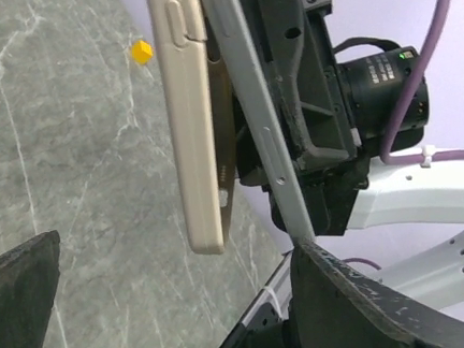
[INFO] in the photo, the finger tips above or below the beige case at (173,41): below
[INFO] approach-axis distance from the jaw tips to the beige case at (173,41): 0.016 meters
